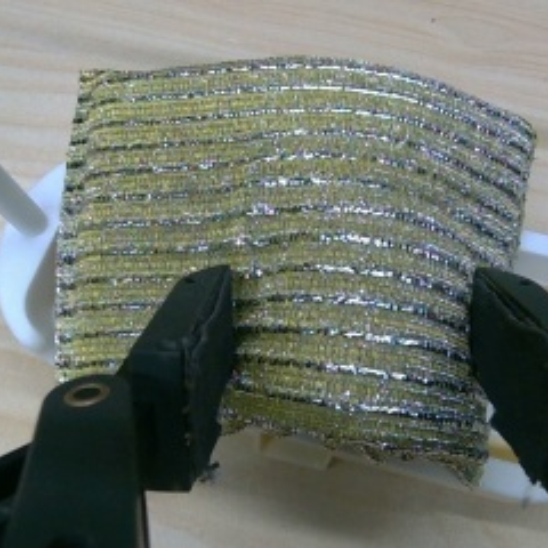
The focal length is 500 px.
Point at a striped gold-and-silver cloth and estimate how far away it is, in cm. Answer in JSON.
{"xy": [293, 229], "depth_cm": 9.1}
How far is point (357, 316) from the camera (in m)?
0.09
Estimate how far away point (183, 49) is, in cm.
18.9
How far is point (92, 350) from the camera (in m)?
0.10
